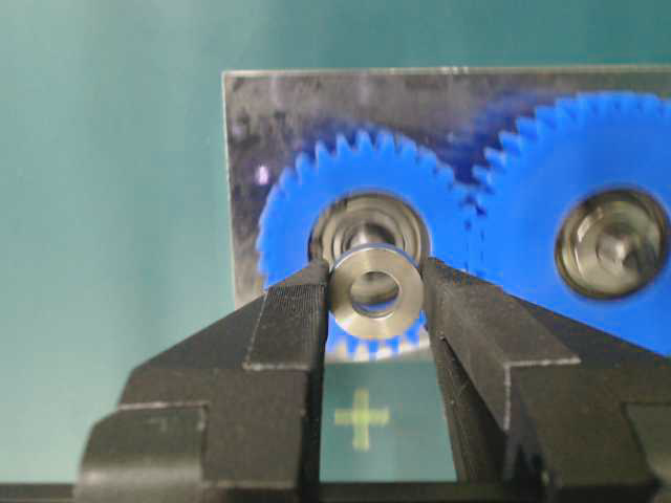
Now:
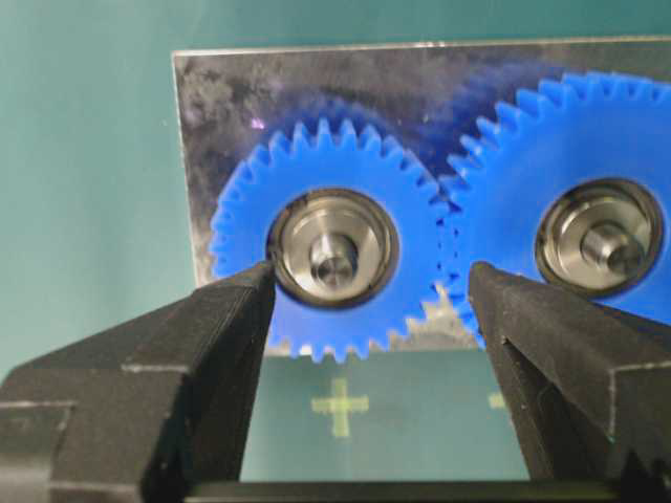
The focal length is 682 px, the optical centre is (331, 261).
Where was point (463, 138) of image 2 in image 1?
[487, 150]
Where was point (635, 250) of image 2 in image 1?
[648, 254]
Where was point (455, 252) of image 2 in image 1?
[481, 253]
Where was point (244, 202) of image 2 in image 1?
[291, 202]
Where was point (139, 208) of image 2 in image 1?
[180, 219]
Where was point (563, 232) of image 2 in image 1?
[581, 236]
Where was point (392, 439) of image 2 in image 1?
[411, 450]
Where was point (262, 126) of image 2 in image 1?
[301, 141]
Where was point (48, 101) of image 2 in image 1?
[102, 118]
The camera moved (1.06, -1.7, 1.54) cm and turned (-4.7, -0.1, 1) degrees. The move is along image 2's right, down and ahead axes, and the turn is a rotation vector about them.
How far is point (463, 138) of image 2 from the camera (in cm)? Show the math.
Same point in image 1: (487, 150)
Lens distortion: small
Corrected for the turn = (487, 150) rotated by (4.7, 0.1, -1) degrees = (488, 89)
Disparity in y = 89 - 138 = -49 px
Pixels from centre = 89 - 261 = -172 px
Depth = (focal length × move down - pixels from centre × move ahead) / disparity = (682 × (-1.7) - (-172) × 1.54) / (-49) = (-1159.4 - (-264.88)) / (-49) = -894.52 / (-49) = 18.3 cm
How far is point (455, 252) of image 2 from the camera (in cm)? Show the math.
Same point in image 1: (481, 253)
Lens distortion: small
Corrected for the turn = (481, 253) rotated by (4.7, 0.1, -1) degrees = (482, 194)
Disparity in y = 194 - 252 = -58 px
Pixels from centre = 194 - 261 = -67 px
Depth = (focal length × move down - pixels from centre × move ahead) / disparity = (682 × (-1.7) - (-67) × 1.54) / (-58) = (-1159.4 - (-103.18)) / (-58) = -1056.22 / (-58) = 18.2 cm
